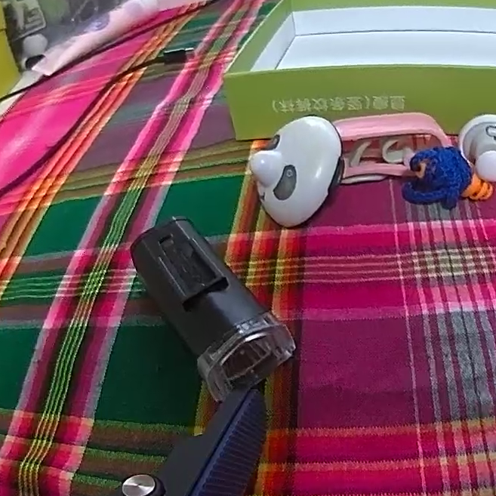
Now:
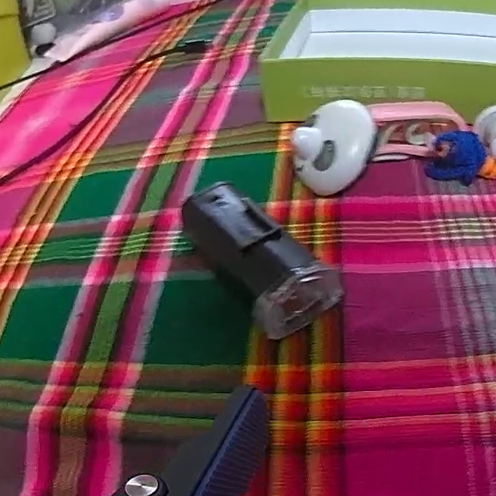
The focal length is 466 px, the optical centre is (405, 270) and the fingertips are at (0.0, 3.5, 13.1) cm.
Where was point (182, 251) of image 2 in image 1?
[137, 293]
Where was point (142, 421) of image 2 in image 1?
[90, 483]
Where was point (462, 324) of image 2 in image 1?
[433, 383]
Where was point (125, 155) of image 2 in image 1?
[94, 181]
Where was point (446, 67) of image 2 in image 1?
[433, 72]
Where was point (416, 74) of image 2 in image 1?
[400, 80]
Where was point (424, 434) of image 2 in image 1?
out of view
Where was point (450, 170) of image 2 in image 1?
[429, 192]
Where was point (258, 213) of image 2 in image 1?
[206, 256]
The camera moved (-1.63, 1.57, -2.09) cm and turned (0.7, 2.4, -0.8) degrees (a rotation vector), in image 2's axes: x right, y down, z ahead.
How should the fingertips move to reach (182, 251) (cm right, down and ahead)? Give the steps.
Same point in image 1: (137, 293)
Lens distortion: too large to triangulate
Estimated depth ≈ 16.4 cm
Right of the camera ≈ -8.5 cm
Down from the camera ≈ -0.8 cm
From the fingertips = (right, down, depth) − fingertips = (-8.5, -0.8, 16.4) − (0.0, 3.5, 13.1) = (-8.5, -4.3, 3.3) cm
If I closed now, would that point be between the fingertips? no
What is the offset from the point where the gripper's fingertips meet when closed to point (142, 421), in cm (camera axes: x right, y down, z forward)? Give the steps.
Same point in image 1: (90, 483)
Lens distortion: too large to triangulate
Estimated depth ≈ 11.7 cm
Right of the camera ≈ -7.8 cm
Down from the camera ≈ 4.5 cm
From the fingertips = (right, down, depth) − fingertips = (-7.8, 4.5, 11.7) − (0.0, 3.5, 13.1) = (-7.8, 1.0, -1.4) cm
If I closed now, would that point be between the fingertips? no
